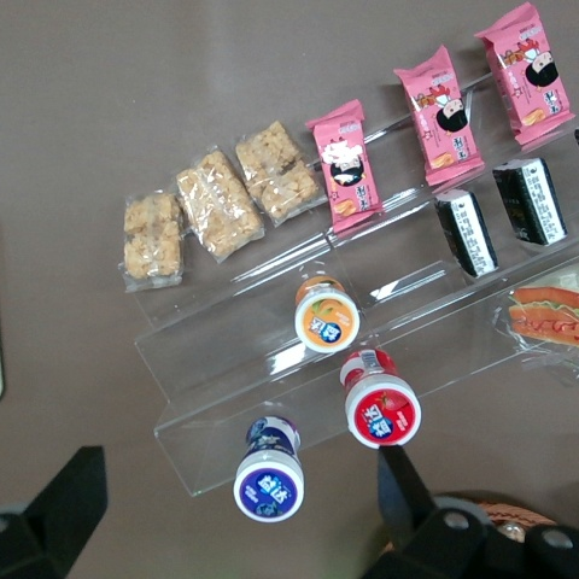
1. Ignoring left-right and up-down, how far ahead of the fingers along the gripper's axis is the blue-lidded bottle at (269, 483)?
19.0cm along the approach axis.
